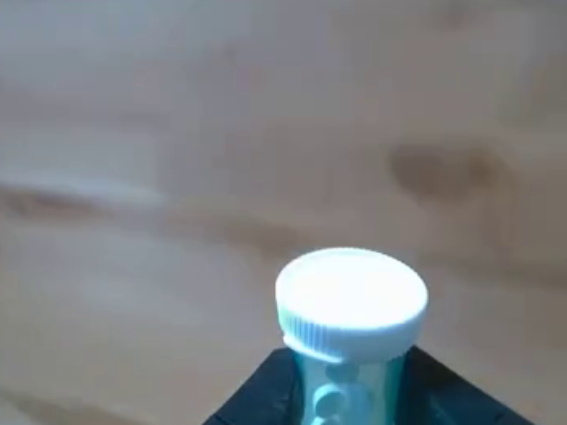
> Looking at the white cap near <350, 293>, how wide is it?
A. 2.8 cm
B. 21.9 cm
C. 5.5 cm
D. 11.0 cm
A.
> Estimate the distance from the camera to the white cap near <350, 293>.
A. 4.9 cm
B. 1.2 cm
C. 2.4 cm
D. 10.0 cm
D.
